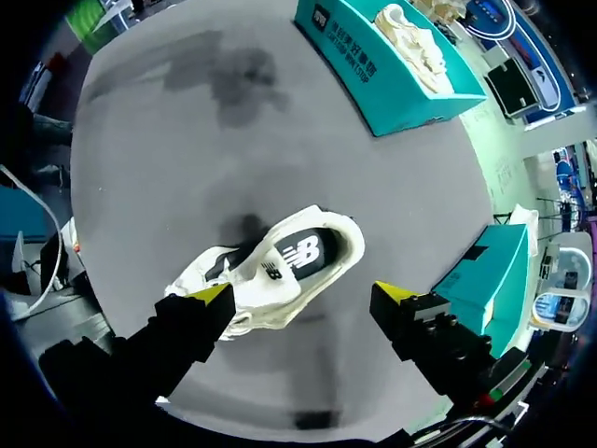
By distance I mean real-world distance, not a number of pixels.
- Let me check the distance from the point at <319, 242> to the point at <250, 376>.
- About 10.8 in
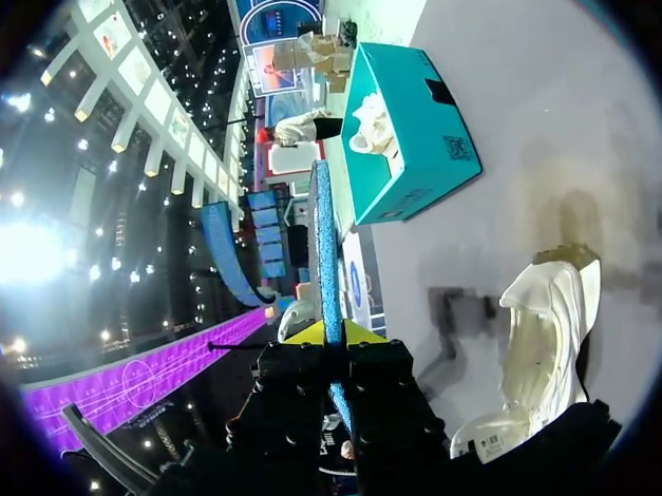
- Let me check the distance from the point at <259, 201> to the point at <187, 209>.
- About 105.5 in
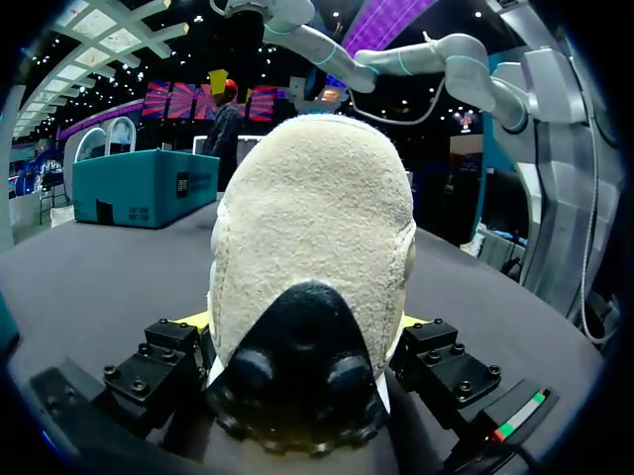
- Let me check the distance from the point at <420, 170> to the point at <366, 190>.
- About 214.7 in
